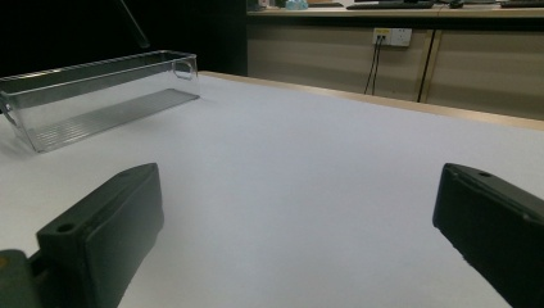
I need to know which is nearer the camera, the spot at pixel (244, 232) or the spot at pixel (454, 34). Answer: spot at pixel (244, 232)
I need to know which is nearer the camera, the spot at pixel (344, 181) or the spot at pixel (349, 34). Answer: spot at pixel (344, 181)
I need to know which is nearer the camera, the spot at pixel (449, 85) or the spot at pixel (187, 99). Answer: spot at pixel (187, 99)
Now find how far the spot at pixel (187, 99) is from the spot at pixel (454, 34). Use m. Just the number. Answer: 1.31
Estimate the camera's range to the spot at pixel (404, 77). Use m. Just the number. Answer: 1.42
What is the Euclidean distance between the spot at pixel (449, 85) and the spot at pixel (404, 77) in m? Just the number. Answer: 0.21
